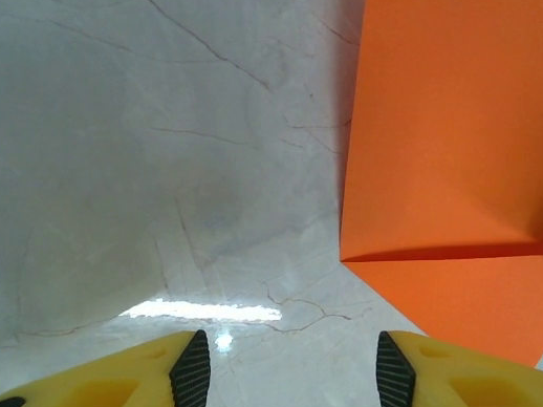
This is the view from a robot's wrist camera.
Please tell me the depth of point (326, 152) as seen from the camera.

I'd say 12.2 centimetres.

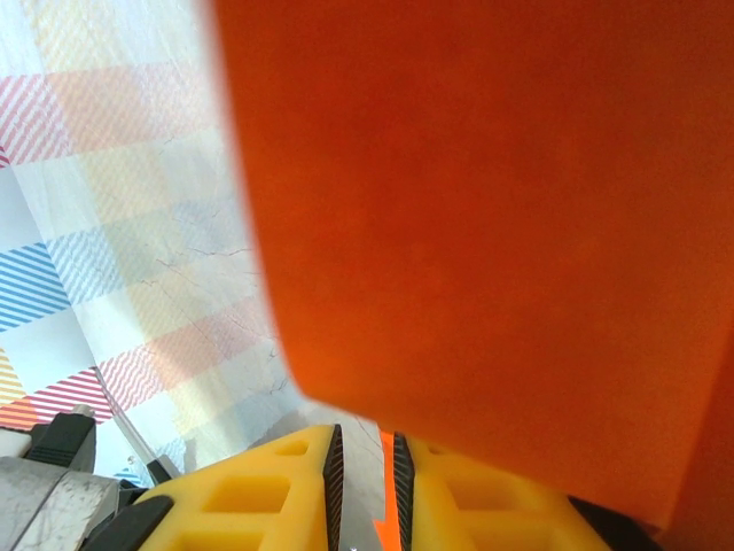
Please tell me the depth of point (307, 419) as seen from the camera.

I'd say 13.0 centimetres.

